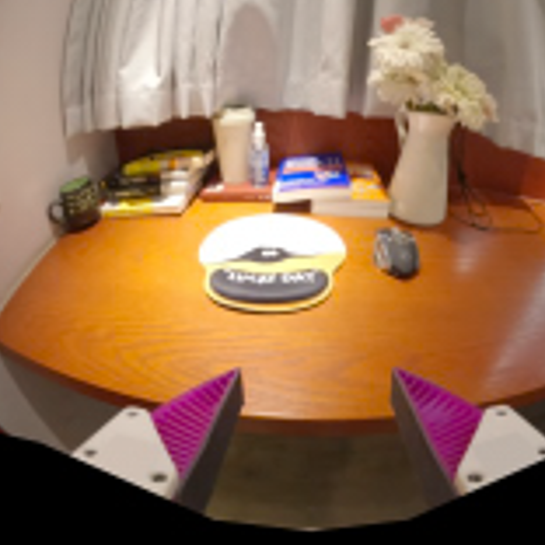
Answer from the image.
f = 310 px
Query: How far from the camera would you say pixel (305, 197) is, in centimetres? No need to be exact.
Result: 55 centimetres.
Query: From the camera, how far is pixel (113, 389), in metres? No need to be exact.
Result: 0.29 metres.
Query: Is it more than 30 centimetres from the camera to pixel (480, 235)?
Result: Yes.
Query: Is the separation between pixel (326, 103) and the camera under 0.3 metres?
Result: No.
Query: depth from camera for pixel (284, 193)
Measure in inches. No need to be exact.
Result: 22 inches.
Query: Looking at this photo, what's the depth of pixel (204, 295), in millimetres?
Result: 409 millimetres.
